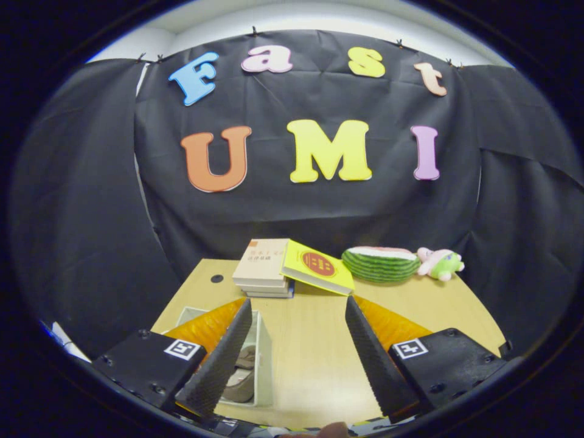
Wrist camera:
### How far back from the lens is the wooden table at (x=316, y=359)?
I'd say 36 centimetres.

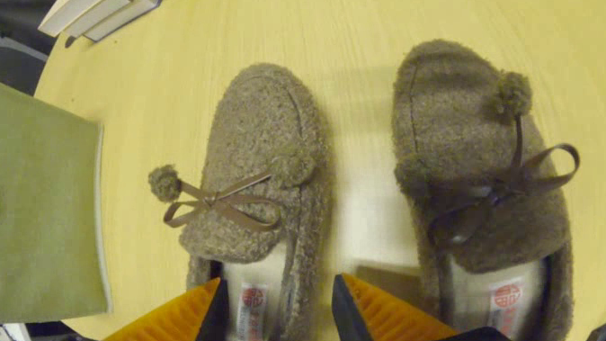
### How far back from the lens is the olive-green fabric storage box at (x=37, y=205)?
I'd say 20 centimetres.

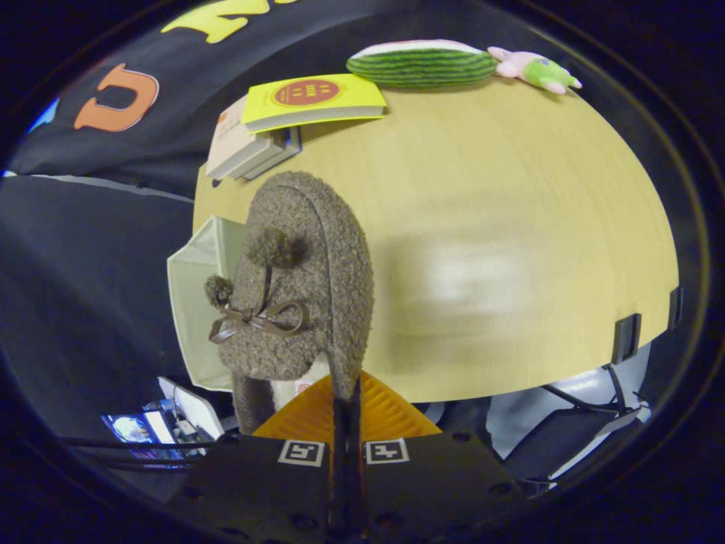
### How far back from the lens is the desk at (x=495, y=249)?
I'd say 29 centimetres.

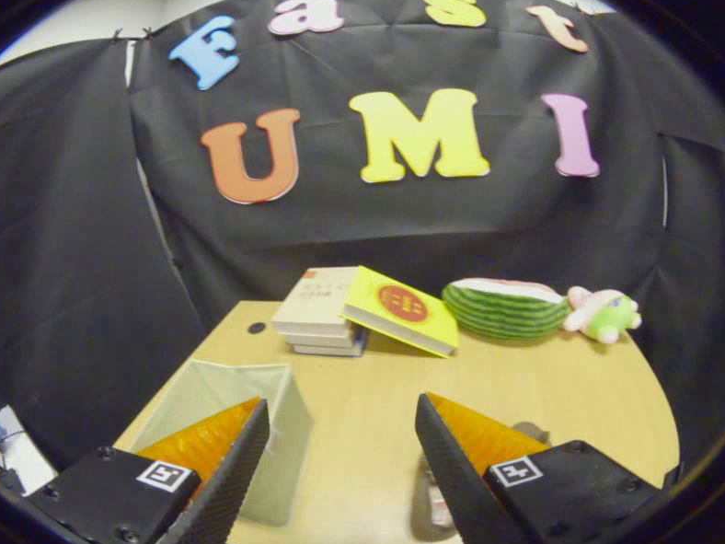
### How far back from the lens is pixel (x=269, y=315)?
I'd say 87 centimetres.

